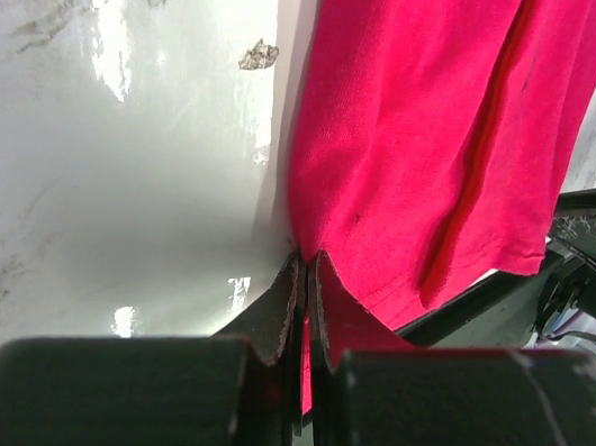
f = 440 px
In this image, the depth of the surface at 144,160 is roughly 100 mm.
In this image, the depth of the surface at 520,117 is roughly 199 mm.
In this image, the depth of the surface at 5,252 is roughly 91 mm.
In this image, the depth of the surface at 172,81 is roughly 95 mm.
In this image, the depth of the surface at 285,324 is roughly 87 mm.
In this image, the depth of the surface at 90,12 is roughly 79 mm.
